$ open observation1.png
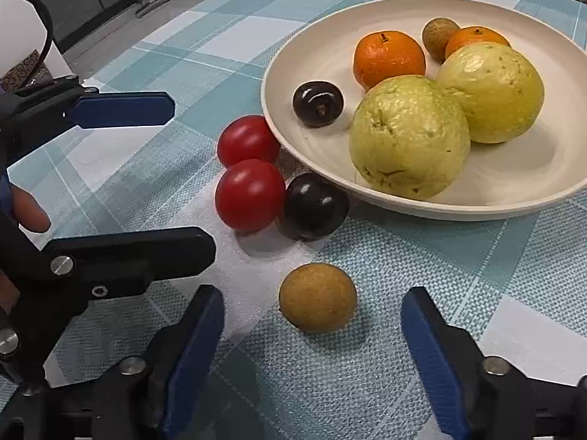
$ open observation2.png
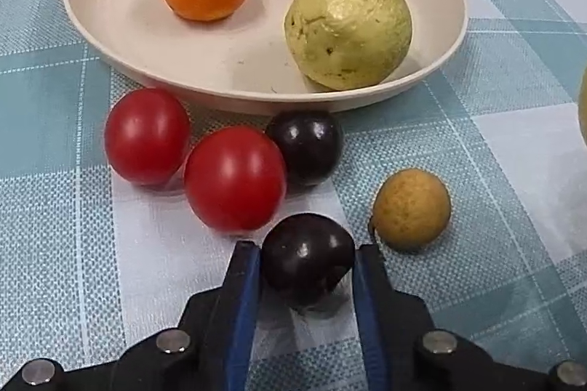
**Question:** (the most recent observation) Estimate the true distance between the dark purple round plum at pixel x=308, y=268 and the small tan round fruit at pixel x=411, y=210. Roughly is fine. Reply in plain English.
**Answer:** The actual distance between the dark purple round plum at pixel x=308, y=268 and the small tan round fruit at pixel x=411, y=210 is close to 38 mm.

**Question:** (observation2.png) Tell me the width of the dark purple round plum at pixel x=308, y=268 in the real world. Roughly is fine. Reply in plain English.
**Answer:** The breadth of the dark purple round plum at pixel x=308, y=268 is about 24 mm.

